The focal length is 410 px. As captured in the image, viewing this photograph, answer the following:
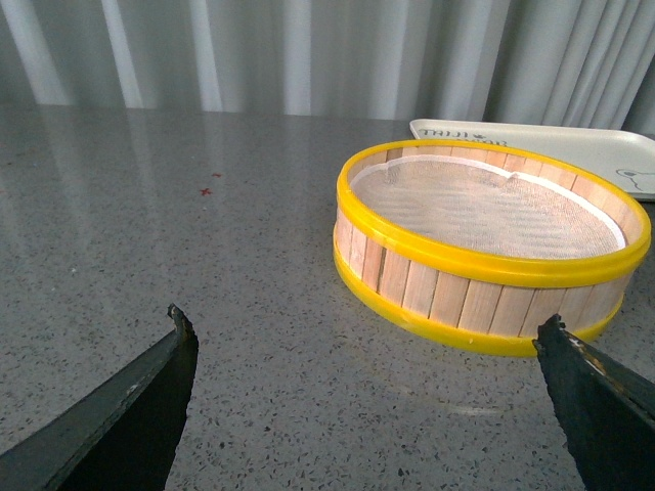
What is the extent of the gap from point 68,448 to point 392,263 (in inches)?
8.11

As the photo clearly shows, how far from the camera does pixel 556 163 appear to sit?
35.7 centimetres

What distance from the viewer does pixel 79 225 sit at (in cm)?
36.7

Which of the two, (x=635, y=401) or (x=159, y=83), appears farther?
(x=159, y=83)

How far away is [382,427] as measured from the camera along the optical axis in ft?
0.665

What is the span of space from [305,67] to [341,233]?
492 millimetres

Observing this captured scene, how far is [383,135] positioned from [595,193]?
1.262 ft

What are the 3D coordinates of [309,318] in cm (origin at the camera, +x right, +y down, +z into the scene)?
(-1.1, 4.4, 27.0)

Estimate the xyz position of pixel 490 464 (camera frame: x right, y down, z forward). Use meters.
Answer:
(0.076, 0.099, 0.188)

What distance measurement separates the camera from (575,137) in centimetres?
69.1

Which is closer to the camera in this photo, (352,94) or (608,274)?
(608,274)

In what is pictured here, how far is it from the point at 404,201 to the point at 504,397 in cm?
18.9

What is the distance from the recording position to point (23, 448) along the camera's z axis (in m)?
0.061

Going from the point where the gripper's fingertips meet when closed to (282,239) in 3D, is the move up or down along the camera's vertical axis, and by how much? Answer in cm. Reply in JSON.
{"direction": "up", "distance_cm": 3.1}

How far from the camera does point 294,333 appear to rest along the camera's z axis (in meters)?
0.257

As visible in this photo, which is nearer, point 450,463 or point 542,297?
point 450,463

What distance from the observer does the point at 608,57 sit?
25.55 inches

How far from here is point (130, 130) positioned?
2.080 feet

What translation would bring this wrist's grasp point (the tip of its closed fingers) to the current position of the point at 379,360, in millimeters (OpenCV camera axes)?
(22, 43, 139)

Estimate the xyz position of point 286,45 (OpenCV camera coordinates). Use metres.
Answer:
(-0.068, -0.343, 0.677)

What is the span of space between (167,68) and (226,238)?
1.684 ft

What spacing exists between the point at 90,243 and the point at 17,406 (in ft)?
0.540

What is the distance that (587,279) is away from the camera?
224 mm

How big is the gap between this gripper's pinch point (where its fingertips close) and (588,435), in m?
0.051

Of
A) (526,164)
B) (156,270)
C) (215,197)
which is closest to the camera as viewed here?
(156,270)

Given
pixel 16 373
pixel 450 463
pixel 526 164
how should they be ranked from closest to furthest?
pixel 450 463 → pixel 16 373 → pixel 526 164

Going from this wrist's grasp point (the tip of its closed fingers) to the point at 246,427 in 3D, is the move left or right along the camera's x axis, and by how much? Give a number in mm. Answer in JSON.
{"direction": "left", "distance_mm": 48}
